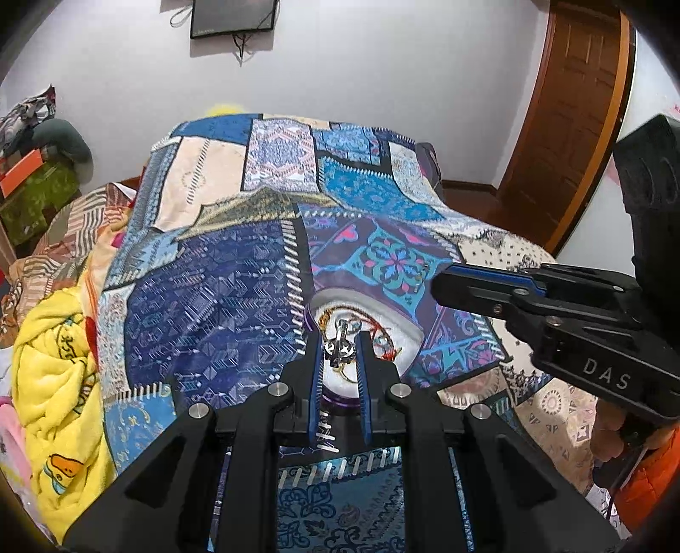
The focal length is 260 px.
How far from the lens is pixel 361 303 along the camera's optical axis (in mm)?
222

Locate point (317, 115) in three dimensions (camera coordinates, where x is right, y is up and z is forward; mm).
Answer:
(-131, 871, 1247)

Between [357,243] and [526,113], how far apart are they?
2.198 meters

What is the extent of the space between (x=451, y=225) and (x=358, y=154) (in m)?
0.350

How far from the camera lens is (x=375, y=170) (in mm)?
663

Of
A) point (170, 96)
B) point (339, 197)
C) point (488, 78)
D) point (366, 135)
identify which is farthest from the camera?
point (488, 78)

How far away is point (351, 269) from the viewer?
271 millimetres

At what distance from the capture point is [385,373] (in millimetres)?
91

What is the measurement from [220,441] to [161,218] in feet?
1.401

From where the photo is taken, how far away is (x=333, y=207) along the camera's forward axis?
367 mm

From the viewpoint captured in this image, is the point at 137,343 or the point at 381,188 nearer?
the point at 137,343

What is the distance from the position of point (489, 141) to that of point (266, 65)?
1699mm

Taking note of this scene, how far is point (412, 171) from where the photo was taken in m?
0.720

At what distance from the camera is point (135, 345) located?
0.191m

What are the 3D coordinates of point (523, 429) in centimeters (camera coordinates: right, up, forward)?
(17.9, -15.2, 17.5)

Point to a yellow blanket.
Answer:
(55,365)

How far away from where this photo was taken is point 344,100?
1.216 m

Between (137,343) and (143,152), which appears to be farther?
(143,152)
